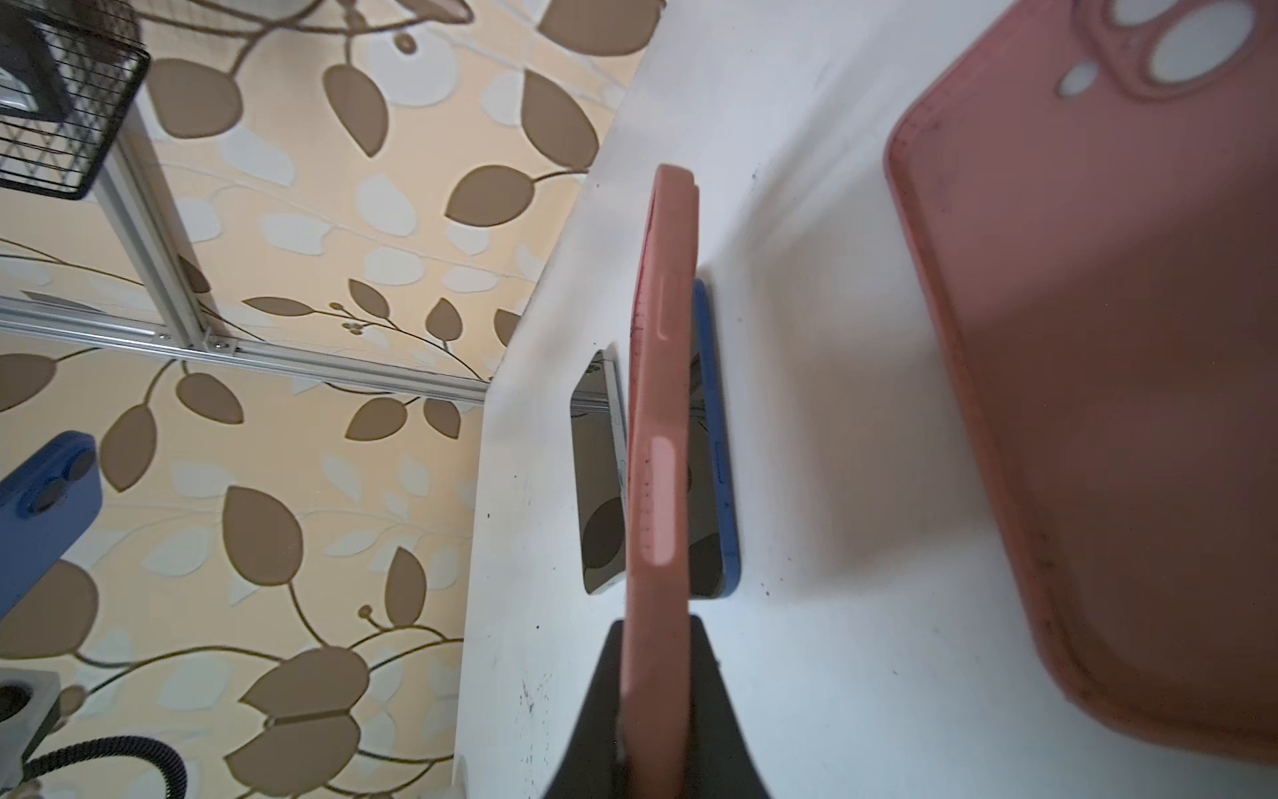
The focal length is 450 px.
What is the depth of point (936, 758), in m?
0.112
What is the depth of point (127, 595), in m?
0.557
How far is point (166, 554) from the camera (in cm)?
58.8
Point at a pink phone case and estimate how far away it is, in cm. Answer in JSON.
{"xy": [654, 639], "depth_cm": 6.9}
